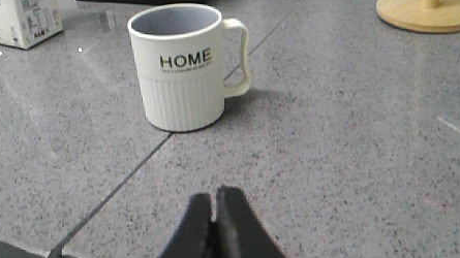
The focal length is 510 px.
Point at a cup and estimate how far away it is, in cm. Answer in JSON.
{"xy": [178, 43], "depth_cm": 41.3}
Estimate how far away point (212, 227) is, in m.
0.10
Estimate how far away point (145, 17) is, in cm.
45.9
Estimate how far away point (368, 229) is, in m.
0.34
